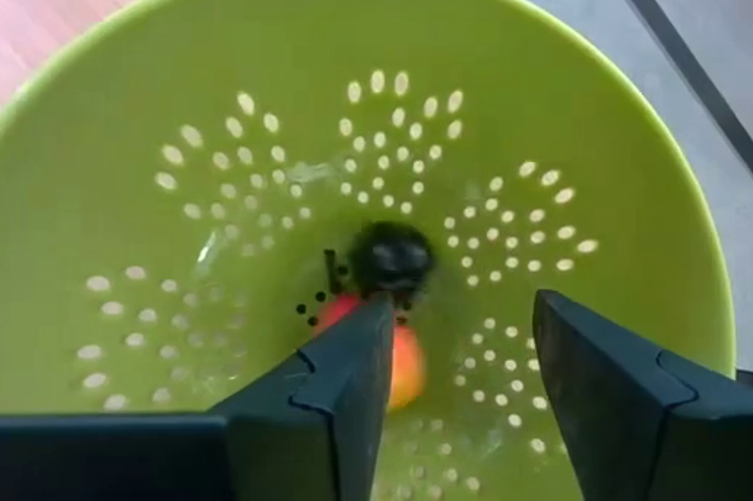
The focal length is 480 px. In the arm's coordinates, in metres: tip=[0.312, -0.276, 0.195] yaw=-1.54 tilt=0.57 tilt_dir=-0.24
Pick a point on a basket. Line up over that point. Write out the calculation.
Basket: at (258, 121)
Going straight down, the gripper lands at: (435, 322)
Error right in the picture ≈ -0.053 m
Error up in the picture ≈ 0.051 m
Picture right, in the arm's axes = (cos(yaw), sin(yaw)) = (cos(-1.54), sin(-1.54)) = (0.031, -1.000)
Picture up, in the arm's axes = (-sin(yaw), cos(yaw)) = (1.000, 0.031)
Move = error right · picture right + error up · picture up = -0.053 · (0.031, -1.000) + 0.051 · (1.000, 0.031) = (0.049, 0.055) m
Target = tip + move = (0.312, -0.276) + (0.049, 0.055) = (0.361, -0.221) m
Length of the move = √(0.049² + 0.055²) = 0.074 m
Lined up before the move (within 0.02 m)? 0.074 ≥ 0.02, so no
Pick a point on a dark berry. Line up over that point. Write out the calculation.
Dark berry: at (391, 257)
Going straight down, the gripper lands at: (435, 322)
Error right in the picture ≈ -0.015 m
Error up in the picture ≈ 0.019 m
Picture right, in the arm's axes = (cos(yaw), sin(yaw)) = (cos(-1.54), sin(-1.54)) = (0.031, -1.000)
Picture up, in the arm's axes = (-sin(yaw), cos(yaw)) = (1.000, 0.031)
Move = error right · picture right + error up · picture up = -0.015 · (0.031, -1.000) + 0.019 · (1.000, 0.031) = (0.019, 0.016) m
Target = tip + move = (0.312, -0.276) + (0.019, 0.016) = (0.331, -0.260) m
Length of the move = √(0.019² + 0.016²) = 0.025 m
Lined up before the move (within 0.02 m)? 0.025 ≥ 0.02, so no
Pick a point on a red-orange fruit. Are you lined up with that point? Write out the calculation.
Red-orange fruit: at (405, 368)
Going straight down, the gripper lands at: (435, 322)
Error right in the picture ≈ -0.010 m
Error up in the picture ≈ -0.015 m
Picture right, in the arm's axes = (cos(yaw), sin(yaw)) = (cos(-1.54), sin(-1.54)) = (0.031, -1.000)
Picture up, in the arm's axes = (-sin(yaw), cos(yaw)) = (1.000, 0.031)
Move = error right · picture right + error up · picture up = -0.010 · (0.031, -1.000) + (-0.015) · (1.000, 0.031) = (-0.015, 0.010) m
Target = tip + move = (0.312, -0.276) + (-0.015, 0.010) = (0.297, -0.266) m
Length of the move = √((-0.015)² + 0.010²) = 0.018 m
Lined up (within 0.02 m)? 0.018 < 0.02, so yes
